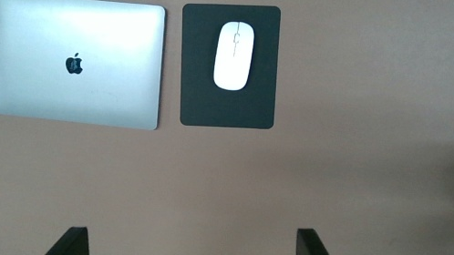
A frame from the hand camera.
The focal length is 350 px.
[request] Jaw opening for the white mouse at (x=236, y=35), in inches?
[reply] 2.3
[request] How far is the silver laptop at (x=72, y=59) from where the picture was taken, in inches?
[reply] 23.9
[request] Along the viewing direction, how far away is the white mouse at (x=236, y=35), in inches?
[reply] 22.8
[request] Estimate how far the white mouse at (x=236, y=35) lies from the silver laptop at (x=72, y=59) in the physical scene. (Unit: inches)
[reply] 11.2
